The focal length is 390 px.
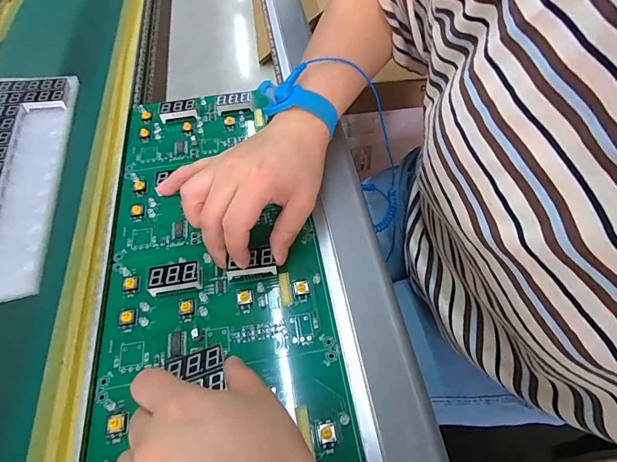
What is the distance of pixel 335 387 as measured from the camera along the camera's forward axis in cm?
26.2

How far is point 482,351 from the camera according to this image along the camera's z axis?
29.8cm

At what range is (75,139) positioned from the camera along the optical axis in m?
0.395

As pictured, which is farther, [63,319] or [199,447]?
[63,319]

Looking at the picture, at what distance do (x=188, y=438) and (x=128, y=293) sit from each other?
0.538 ft

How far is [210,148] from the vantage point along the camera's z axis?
392mm

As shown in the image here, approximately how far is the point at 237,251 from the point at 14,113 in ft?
0.961

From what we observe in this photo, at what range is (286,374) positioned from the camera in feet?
0.883

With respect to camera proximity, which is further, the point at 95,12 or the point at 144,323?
the point at 95,12

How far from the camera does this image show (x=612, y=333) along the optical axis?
18.4 centimetres

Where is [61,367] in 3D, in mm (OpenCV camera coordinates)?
(-166, 92, 263)

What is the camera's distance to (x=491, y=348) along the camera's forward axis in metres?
0.293

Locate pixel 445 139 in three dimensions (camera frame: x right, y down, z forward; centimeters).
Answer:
(9.3, -6.2, 26.6)

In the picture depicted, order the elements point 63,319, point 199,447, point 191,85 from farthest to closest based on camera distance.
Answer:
point 191,85 → point 63,319 → point 199,447

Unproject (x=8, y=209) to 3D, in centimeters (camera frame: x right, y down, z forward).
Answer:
(-25.7, -1.9, 33.4)

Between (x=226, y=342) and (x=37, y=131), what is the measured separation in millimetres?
293

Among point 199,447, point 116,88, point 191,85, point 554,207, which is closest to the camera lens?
point 199,447

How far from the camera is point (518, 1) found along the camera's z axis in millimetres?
217

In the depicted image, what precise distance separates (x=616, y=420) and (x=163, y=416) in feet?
0.752

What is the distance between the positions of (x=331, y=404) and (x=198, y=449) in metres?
0.108

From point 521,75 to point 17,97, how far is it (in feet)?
1.491

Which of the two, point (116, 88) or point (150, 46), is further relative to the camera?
point (150, 46)

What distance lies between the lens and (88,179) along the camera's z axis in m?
0.353
